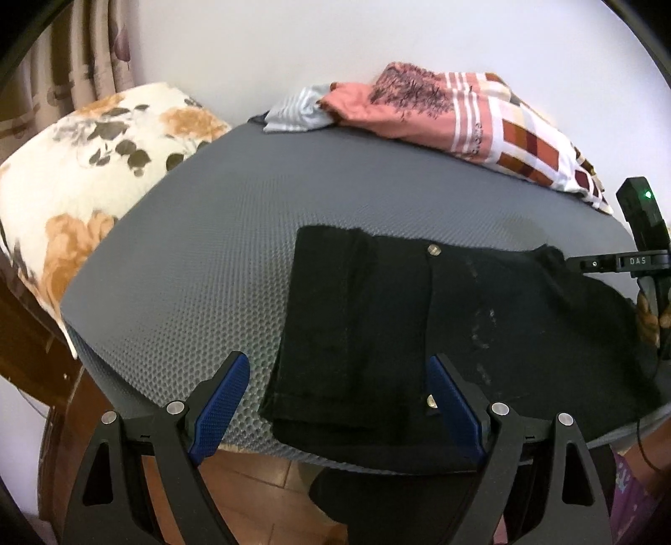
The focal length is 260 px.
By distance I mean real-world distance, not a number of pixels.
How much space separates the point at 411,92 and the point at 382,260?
431mm

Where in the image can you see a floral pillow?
(84,168)

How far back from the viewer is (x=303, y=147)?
1.360 feet

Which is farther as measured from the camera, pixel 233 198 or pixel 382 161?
pixel 382 161

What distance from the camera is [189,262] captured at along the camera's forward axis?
0.23m

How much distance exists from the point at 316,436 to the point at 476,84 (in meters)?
0.66

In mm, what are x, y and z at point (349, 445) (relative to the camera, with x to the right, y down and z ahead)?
(7, 91, 123)

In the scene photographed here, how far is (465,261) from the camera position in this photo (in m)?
0.19

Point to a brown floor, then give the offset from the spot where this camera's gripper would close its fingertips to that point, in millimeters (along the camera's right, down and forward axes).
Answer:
(260, 482), offset (-196, 482, 365)

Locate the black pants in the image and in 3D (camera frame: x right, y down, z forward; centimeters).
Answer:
(440, 327), at (7.2, 3.1, 16.6)

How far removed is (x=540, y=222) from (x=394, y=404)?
395mm

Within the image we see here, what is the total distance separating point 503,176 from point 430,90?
22.7 cm

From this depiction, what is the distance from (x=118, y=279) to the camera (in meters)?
0.22

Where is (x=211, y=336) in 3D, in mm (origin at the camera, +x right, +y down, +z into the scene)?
(-100, 43, 187)

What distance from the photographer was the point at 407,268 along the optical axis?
0.589 feet

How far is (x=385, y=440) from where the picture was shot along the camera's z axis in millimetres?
125

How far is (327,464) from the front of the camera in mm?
135

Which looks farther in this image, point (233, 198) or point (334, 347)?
point (233, 198)

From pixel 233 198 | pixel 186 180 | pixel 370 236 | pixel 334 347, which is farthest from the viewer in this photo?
pixel 186 180

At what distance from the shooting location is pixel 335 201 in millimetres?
305

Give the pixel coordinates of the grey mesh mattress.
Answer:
(235, 252)
